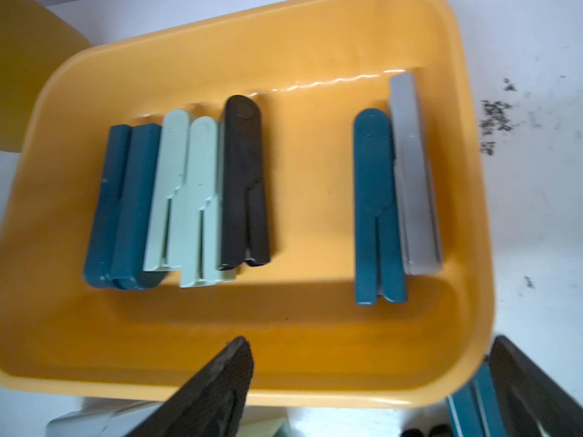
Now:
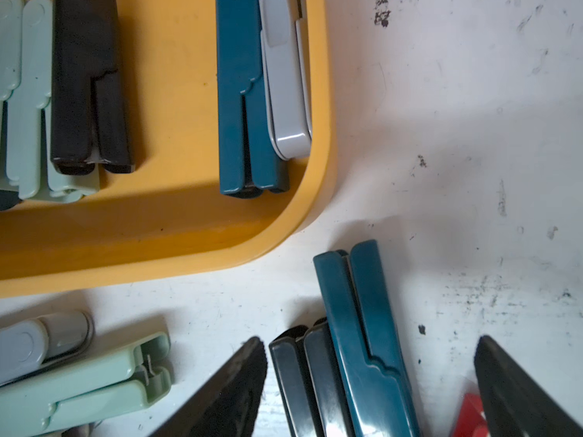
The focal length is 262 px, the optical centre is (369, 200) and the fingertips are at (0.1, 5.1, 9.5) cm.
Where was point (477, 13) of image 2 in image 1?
[576, 151]
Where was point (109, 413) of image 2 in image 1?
out of view
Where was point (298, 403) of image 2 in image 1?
out of view
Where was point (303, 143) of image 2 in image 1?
[433, 268]
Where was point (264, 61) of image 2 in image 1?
[399, 192]
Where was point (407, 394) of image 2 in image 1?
out of view
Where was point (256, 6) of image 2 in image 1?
[389, 143]
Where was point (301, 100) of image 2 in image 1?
[433, 231]
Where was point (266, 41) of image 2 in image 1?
[402, 177]
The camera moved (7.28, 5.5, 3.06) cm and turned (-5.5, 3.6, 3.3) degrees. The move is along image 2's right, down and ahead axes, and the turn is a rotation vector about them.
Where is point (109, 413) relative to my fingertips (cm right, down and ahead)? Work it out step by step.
Same point in image 1: out of view, so can't triangulate
Depth: about 15.8 cm
Right of the camera: about -15.8 cm
Down from the camera: about 12.0 cm
From the fingertips = (right, down, depth) - fingertips = (-15.8, 12.0, 15.8) - (0.1, 5.1, 9.5) = (-15.9, 6.9, 6.3) cm
Between the fingers? no
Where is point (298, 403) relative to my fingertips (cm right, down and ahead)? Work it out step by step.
Same point in image 1: out of view, so can't triangulate
Depth: about 14.2 cm
Right of the camera: about -3.9 cm
Down from the camera: about 10.3 cm
From the fingertips = (right, down, depth) - fingertips = (-3.9, 10.3, 14.2) - (0.1, 5.1, 9.5) = (-4.0, 5.2, 4.7) cm
Between the fingers? no
